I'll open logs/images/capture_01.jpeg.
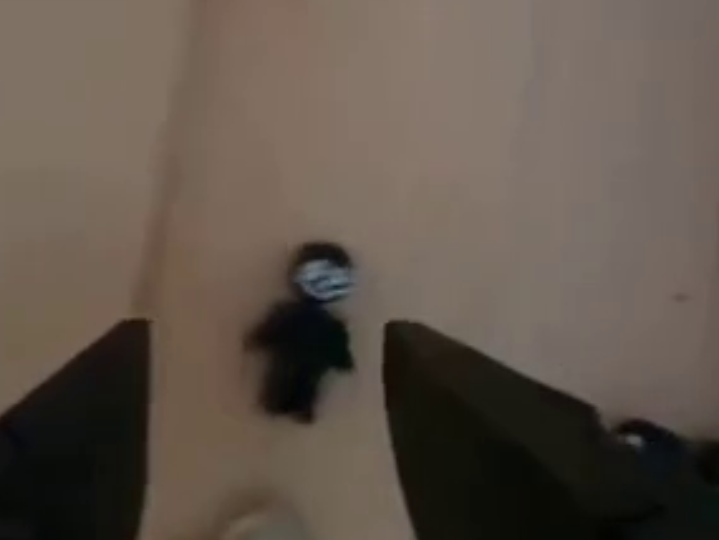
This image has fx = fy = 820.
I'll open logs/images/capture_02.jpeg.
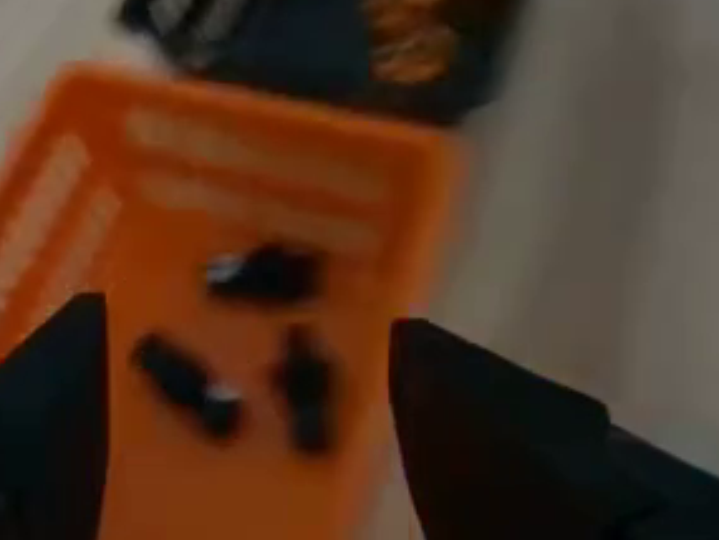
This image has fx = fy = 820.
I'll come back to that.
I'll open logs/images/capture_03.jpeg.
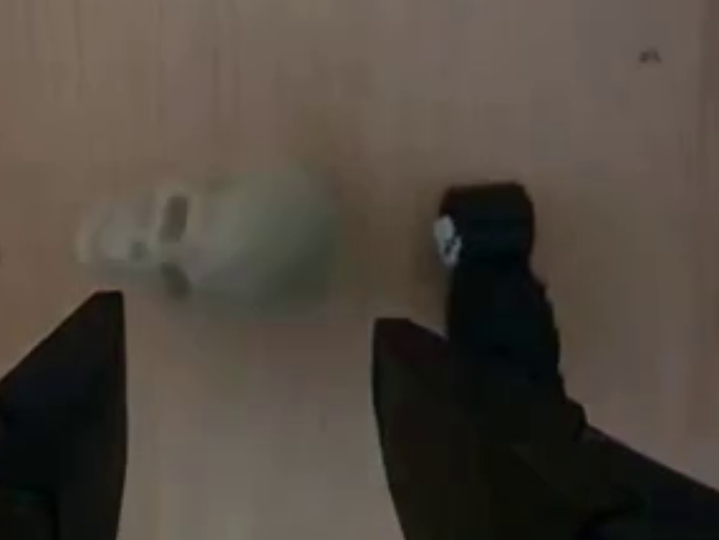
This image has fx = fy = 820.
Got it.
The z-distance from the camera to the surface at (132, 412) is 7.5 cm.
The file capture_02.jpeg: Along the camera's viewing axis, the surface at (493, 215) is 25.9 cm out.
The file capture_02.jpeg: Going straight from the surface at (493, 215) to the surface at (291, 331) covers 7.3 cm.
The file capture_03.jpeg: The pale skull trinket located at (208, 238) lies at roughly 11.3 cm from the camera.
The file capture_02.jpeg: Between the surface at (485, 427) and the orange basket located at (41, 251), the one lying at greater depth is the orange basket located at (41, 251).
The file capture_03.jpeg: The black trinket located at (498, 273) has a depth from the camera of 11.9 cm.
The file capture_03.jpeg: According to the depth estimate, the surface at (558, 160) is 12.5 cm from the camera.
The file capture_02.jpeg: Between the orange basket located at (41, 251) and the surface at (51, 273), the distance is 0.9 cm.
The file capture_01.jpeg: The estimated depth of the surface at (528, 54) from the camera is 18.0 cm.
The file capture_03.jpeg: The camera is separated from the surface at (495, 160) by 12.3 cm.
